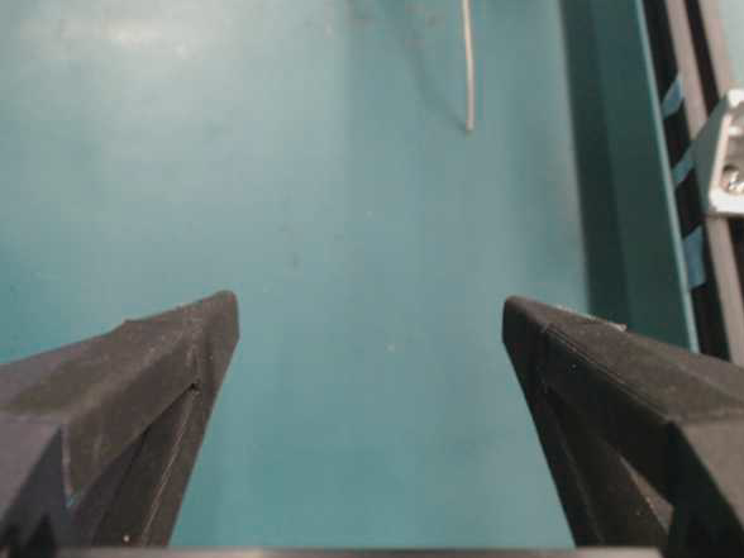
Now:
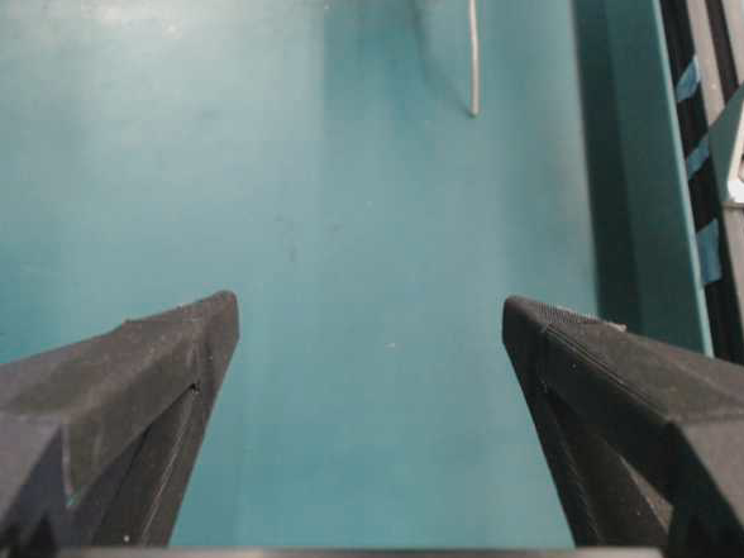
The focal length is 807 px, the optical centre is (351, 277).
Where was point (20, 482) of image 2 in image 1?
on the gripper
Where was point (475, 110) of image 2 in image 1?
[470, 127]
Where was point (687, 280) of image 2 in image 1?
[674, 284]
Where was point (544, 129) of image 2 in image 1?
[537, 144]
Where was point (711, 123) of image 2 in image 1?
[694, 136]
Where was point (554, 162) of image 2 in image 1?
[547, 175]
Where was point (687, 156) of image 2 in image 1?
[673, 167]
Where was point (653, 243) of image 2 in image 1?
[641, 251]
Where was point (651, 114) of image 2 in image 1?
[638, 130]
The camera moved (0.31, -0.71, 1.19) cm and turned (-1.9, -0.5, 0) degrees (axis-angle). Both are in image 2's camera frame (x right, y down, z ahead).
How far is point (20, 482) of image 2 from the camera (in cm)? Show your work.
Same point in image 1: it moves with the camera, so can't triangulate
Depth: about 8.8 cm
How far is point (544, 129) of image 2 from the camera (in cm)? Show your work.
Same point in image 1: (537, 144)
Lens distortion: small
Corrected for the turn = (537, 144) rotated by (1.9, 0.5, 0) degrees = (546, 116)
Shift in y = 116 - 129 = -13 px
Pixels from centre = 116 - 277 = -161 px
Depth = (focal length * move down - pixels from centre * move ahead) / shift = (807 * (-0.71) - (-161) * 1.19) / (-13) = (-572.97 - (-191.59)) / (-13) = -381.38 / (-13) = 29.3 cm
